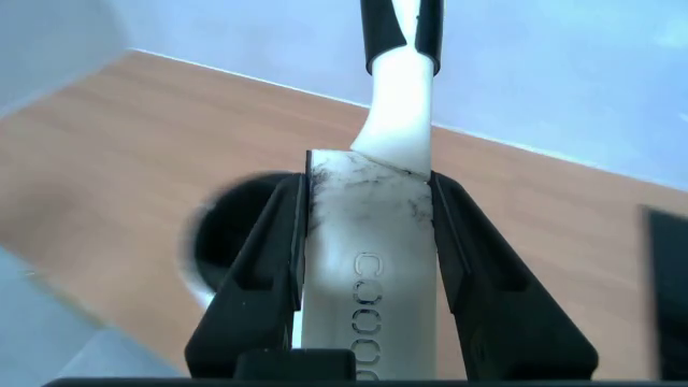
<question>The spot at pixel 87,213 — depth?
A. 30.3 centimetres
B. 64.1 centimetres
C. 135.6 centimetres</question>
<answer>B</answer>
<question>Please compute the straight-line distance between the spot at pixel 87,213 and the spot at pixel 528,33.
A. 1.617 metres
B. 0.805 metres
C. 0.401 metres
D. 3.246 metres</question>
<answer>B</answer>
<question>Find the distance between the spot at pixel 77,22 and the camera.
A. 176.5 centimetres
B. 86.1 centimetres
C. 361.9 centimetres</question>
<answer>B</answer>
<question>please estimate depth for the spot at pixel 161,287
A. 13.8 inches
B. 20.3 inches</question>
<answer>B</answer>
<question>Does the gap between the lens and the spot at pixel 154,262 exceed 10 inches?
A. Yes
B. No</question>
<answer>A</answer>
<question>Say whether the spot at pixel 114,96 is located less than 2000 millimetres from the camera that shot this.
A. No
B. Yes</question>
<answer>B</answer>
